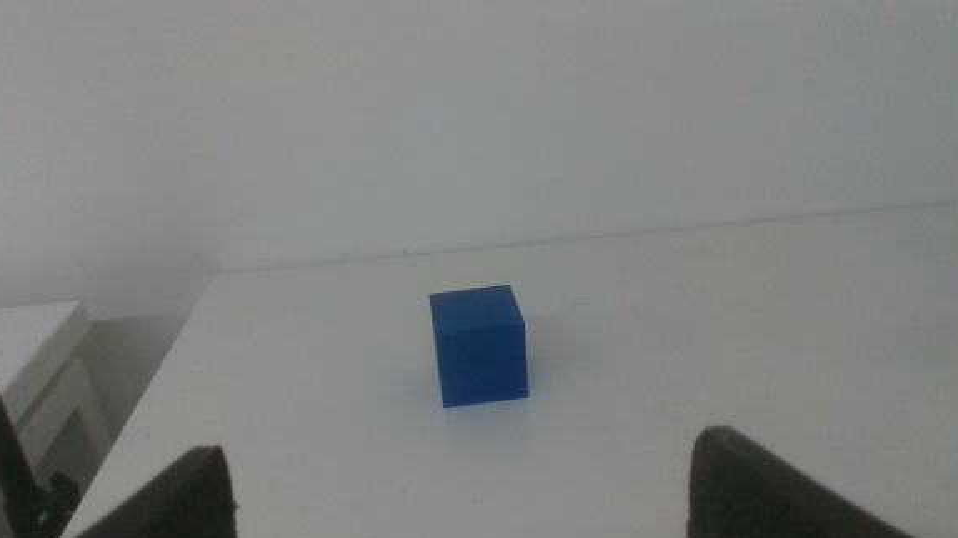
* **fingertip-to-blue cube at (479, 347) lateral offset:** Right: 17 millimetres
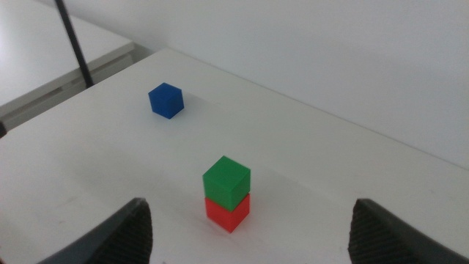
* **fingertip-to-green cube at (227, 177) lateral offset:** Left: 18 millimetres
